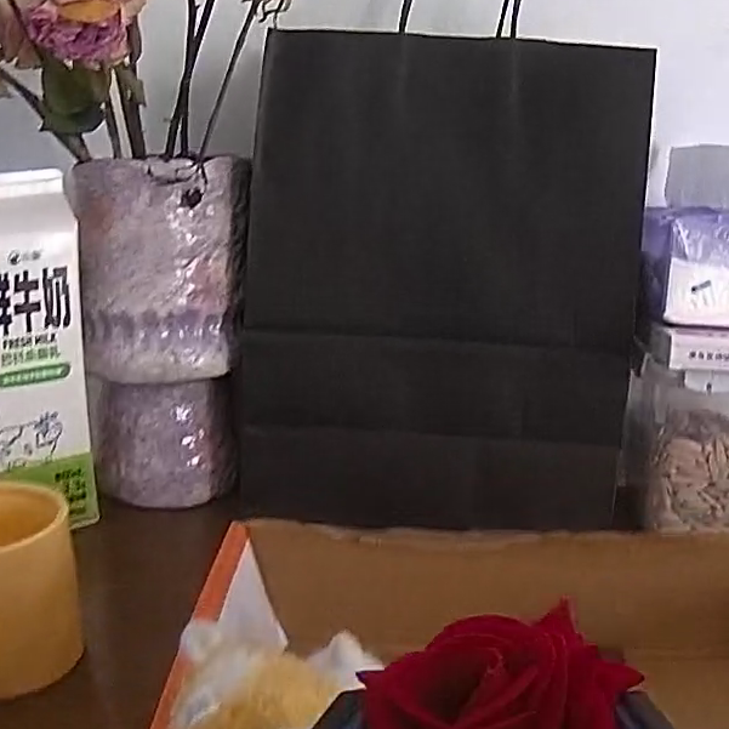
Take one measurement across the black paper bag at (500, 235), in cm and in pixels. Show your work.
Physical size ~ 25.0 cm
Edge pixels: (250, 216), (638, 246)
Apparent size = sqrt((638 - 250)**2 + (246 - 216)**2) = 389 px
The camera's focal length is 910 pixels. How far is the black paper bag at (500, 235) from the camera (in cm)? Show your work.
Distance from the camera = focal length * physical size / apparent size = 910 * 25.0 / 389 = 58.5 cm
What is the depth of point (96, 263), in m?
0.539
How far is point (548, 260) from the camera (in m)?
0.565
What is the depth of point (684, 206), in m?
0.615
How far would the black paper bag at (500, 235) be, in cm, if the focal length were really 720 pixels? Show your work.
Distance from the camera = focal length * physical size / apparent size = 720 * 25.0 / 389 = 46.3 cm
